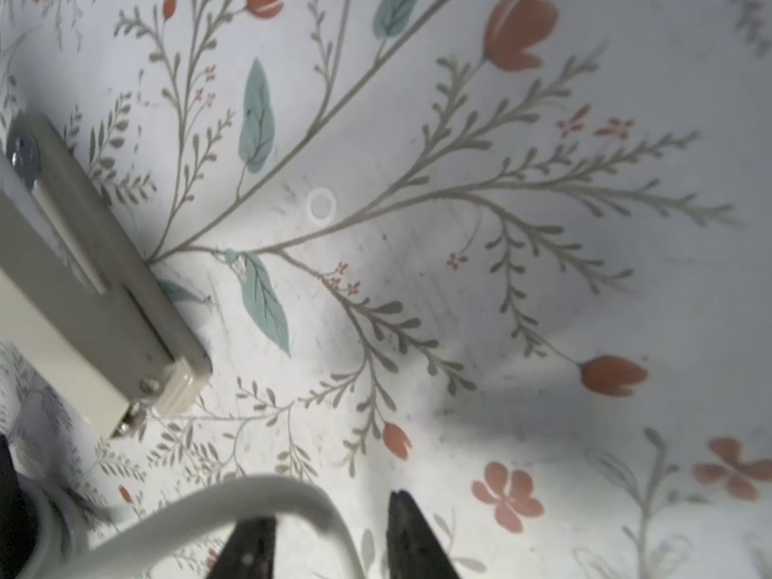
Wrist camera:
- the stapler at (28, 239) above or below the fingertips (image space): above
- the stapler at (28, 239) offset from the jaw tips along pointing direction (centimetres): 6.7
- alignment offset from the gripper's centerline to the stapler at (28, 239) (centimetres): 11.0 to the left / 4.2 up
